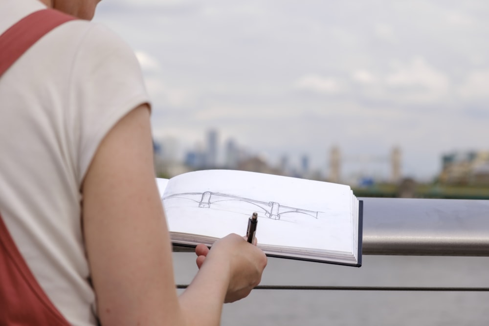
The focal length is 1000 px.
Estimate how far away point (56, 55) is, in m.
1.017
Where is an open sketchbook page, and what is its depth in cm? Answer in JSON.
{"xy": [272, 206], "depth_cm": 146.2}
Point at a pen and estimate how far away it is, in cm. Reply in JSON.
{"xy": [252, 227], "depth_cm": 125.4}
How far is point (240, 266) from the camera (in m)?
1.214
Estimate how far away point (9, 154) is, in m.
1.014
